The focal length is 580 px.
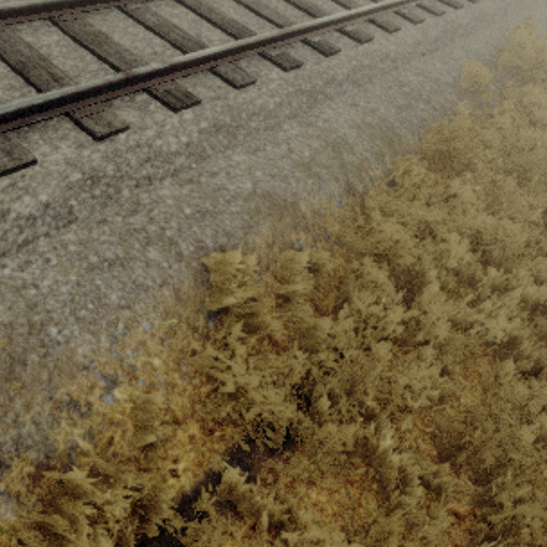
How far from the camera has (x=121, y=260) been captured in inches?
163

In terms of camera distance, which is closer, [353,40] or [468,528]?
[468,528]

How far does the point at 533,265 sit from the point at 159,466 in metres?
4.45

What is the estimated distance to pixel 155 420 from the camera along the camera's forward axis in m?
3.71

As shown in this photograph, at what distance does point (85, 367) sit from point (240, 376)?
979 mm

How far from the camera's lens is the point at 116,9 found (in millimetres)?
6477

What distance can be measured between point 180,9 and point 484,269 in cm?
485

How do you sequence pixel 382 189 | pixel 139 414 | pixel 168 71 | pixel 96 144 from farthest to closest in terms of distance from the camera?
pixel 382 189
pixel 168 71
pixel 96 144
pixel 139 414

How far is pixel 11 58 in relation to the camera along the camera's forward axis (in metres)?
4.99

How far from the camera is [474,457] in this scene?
4418mm

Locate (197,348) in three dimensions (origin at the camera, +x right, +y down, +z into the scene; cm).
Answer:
(-53, 47, 389)

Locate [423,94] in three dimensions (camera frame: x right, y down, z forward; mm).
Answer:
(2044, -2525, 8047)

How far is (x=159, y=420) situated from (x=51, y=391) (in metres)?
0.69

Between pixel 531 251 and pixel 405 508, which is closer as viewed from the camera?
pixel 405 508

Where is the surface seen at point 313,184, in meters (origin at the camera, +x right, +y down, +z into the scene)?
(0.37, -0.90, 5.68)

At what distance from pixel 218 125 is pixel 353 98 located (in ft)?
7.84

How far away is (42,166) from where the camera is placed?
4274mm

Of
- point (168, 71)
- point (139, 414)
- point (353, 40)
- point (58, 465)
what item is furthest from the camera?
point (353, 40)

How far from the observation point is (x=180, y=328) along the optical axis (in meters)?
4.19

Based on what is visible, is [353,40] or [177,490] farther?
[353,40]

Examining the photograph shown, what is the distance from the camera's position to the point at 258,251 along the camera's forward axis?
193 inches

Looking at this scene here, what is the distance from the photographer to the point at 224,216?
15.9 feet

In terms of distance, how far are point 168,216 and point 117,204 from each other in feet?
1.39
